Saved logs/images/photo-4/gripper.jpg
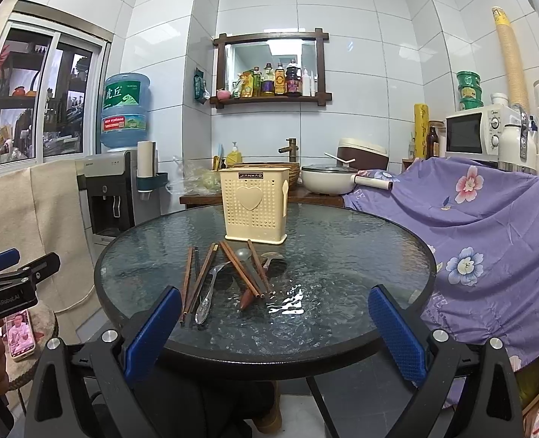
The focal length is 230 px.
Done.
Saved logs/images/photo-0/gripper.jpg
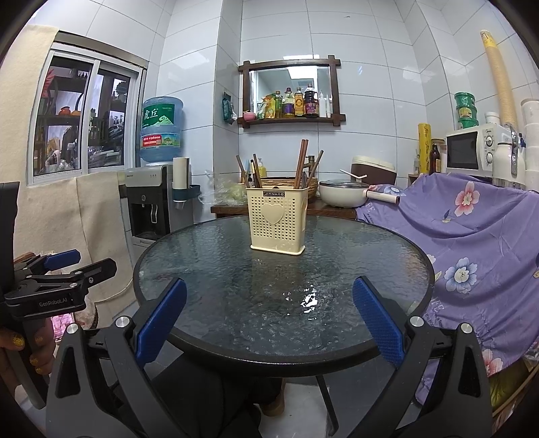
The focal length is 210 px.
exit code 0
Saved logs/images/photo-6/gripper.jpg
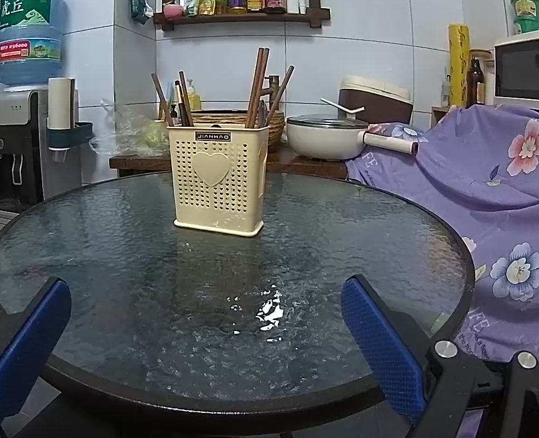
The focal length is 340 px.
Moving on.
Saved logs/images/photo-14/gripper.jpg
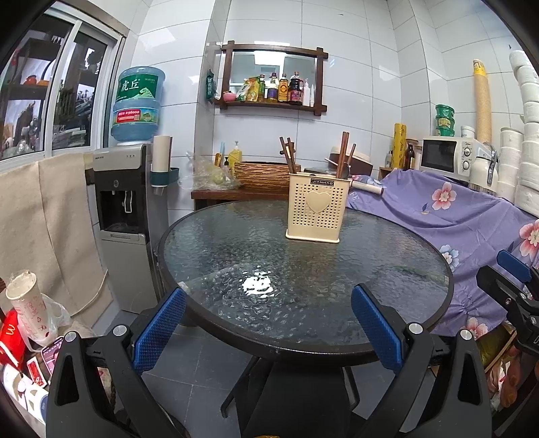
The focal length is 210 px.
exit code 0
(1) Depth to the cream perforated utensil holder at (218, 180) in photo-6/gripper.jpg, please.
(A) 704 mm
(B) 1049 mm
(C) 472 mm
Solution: (C)
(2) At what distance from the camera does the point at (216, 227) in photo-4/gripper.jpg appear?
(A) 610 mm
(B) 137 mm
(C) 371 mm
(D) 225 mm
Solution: (A)
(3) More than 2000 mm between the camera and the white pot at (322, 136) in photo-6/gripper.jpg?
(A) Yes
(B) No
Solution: (B)
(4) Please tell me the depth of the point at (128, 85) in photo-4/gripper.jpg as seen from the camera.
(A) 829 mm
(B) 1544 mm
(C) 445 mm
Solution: (A)
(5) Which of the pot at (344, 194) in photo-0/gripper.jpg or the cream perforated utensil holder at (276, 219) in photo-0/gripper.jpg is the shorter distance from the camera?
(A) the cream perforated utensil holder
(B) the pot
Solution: (A)
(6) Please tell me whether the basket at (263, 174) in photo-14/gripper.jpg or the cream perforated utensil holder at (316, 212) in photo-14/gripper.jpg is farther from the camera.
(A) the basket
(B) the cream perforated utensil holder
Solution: (A)
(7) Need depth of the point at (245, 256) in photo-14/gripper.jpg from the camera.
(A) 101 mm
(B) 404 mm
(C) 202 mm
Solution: (B)
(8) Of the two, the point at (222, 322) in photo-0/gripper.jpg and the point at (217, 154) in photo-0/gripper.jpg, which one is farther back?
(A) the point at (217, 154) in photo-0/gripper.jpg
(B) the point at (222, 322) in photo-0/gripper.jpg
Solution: (A)
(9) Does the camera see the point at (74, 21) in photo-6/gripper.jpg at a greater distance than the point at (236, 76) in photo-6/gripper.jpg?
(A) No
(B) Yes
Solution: (A)
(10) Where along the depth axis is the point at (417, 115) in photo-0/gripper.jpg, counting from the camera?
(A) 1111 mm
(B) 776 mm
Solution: (A)
